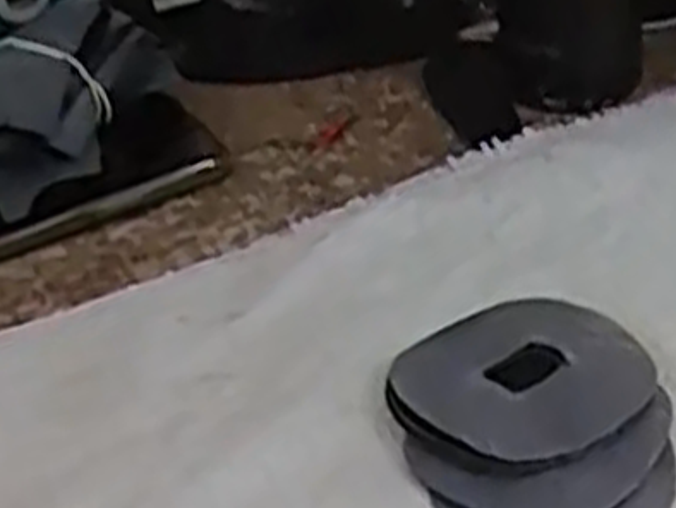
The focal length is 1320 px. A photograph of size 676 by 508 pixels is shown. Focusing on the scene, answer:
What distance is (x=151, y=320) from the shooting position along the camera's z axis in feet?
1.65

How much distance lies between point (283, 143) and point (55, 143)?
100mm

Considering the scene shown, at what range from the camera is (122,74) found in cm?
62.9

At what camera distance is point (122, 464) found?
1.421ft

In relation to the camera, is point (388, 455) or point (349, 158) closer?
point (388, 455)

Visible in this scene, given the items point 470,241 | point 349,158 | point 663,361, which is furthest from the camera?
point 349,158

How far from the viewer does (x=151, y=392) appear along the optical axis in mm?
466

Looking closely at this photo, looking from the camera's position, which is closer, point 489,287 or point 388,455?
point 388,455

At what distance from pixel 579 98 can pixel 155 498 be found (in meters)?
0.29

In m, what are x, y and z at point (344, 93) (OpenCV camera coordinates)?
(0.003, -0.078, 0.652)

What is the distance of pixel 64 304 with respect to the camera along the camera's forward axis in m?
0.53

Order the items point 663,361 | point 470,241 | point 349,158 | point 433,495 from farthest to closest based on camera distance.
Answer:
point 349,158 > point 470,241 > point 663,361 > point 433,495

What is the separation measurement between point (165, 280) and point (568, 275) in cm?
15.6

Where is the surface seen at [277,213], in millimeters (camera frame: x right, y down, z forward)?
(-25, -17, 561)

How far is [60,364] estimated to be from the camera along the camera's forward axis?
1.584ft

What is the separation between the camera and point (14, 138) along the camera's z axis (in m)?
0.56

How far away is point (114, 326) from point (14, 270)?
2.49 inches

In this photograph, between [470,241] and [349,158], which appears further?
[349,158]

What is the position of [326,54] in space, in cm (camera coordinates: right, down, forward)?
(-0.5, -10.2, 67.9)

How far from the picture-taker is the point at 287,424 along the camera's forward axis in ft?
1.44

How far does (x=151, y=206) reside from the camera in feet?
1.88

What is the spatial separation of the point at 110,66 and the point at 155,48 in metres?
0.03

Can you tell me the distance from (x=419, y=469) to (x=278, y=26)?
331 mm
